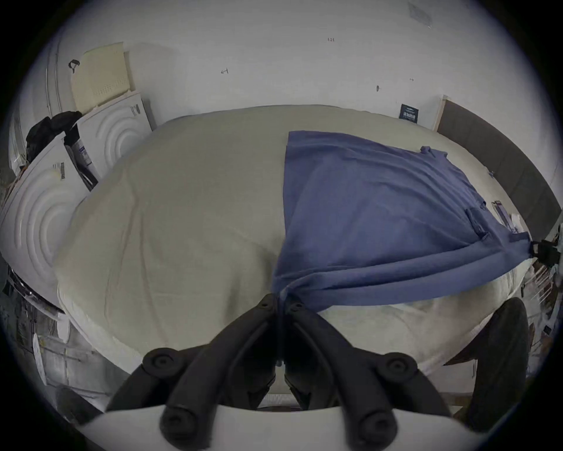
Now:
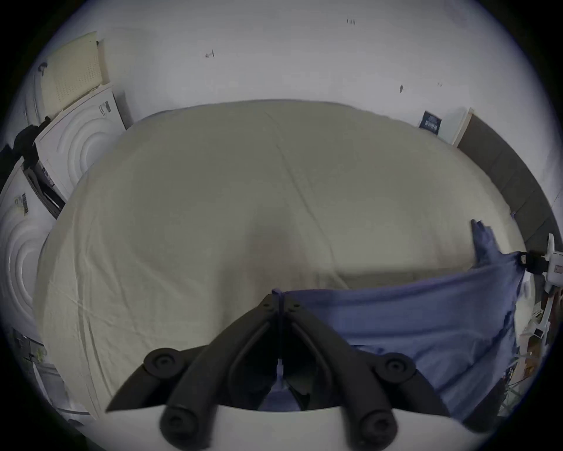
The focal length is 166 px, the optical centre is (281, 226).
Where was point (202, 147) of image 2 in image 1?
[232, 128]
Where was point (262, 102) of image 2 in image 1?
[267, 107]
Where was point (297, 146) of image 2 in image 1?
[295, 125]
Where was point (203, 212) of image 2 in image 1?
[243, 149]
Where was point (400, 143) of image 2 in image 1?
[372, 124]
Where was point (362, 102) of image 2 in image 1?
[346, 101]
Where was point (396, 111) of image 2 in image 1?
[375, 106]
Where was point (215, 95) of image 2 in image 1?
[229, 103]
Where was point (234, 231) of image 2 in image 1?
[262, 153]
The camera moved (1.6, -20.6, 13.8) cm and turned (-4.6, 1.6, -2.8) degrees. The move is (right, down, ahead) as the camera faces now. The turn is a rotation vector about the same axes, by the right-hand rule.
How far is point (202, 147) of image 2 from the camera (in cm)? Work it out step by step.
Match in image 1: (232, 128)
Lens distortion: too large to triangulate
Depth ≈ 32.9 cm
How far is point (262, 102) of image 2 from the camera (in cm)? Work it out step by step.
Match in image 1: (267, 107)
Lens distortion: too large to triangulate
Depth ≈ 59.2 cm
